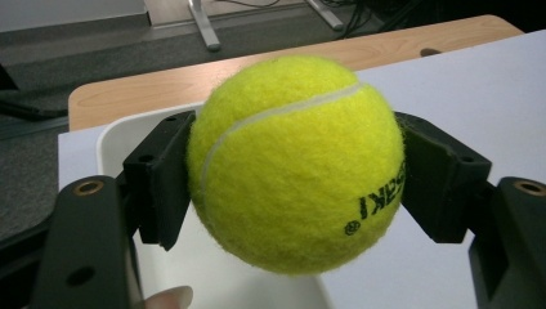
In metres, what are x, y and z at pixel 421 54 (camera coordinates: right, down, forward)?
(0.258, -0.171, 0.477)

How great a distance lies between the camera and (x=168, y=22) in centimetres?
162.3

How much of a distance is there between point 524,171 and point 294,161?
0.375 meters

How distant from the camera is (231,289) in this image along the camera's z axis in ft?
0.702

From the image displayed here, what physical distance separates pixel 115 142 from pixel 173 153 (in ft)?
0.405

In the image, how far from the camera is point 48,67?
1324 mm

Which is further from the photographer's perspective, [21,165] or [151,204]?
[21,165]

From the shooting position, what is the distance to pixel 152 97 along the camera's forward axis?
35.8cm

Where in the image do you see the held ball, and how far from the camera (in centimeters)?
(296, 165), 6.9 centimeters

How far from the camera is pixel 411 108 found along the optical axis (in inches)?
14.17

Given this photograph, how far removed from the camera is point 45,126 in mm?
1113

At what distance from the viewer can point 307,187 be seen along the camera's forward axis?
7.0 cm

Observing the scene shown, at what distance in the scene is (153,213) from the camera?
78 millimetres

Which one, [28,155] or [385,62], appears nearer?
[385,62]

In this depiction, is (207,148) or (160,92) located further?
(160,92)

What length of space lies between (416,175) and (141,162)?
8.5 centimetres

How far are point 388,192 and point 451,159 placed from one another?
20 mm

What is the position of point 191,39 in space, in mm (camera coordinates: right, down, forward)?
(-455, -650, 1569)
